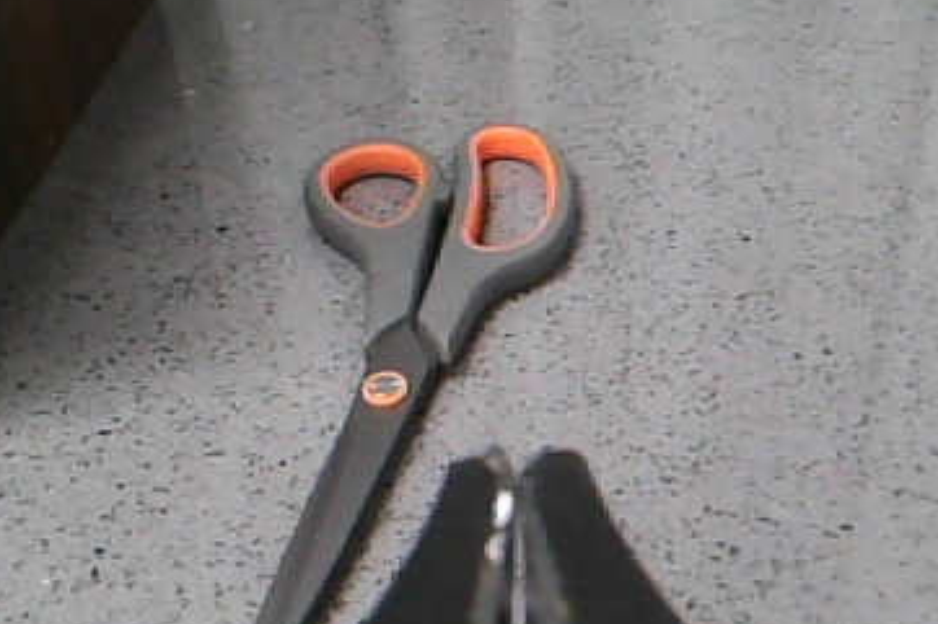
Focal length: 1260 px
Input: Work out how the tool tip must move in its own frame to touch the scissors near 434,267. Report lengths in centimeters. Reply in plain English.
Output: Move the gripper 1.9 cm to the left, 6.5 cm down and 21.3 cm forward.
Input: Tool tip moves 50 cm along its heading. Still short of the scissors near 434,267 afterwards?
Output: No
